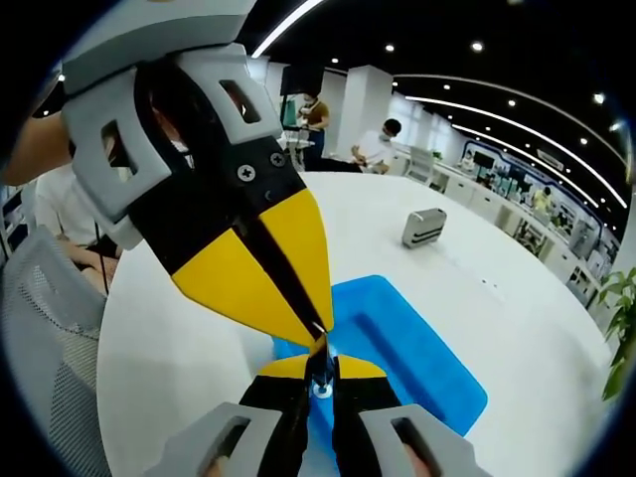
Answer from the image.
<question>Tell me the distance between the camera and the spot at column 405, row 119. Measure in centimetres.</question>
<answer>Roughly 429.1 cm.</answer>
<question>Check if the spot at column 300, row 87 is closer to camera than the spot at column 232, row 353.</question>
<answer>Nope.</answer>
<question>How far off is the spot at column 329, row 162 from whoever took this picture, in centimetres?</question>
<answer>Roughly 210.2 cm.</answer>
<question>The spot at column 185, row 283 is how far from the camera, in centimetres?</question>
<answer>Roughly 4.3 cm.</answer>
